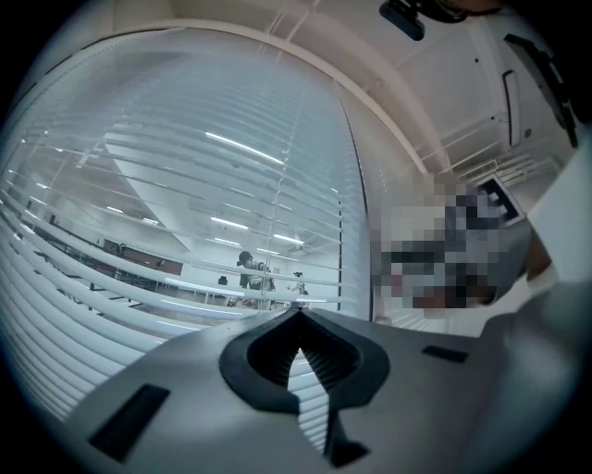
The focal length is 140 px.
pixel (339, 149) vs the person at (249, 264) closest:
the person at (249, 264)
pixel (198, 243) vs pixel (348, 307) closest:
pixel (198, 243)
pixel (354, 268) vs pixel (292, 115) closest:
pixel (354, 268)
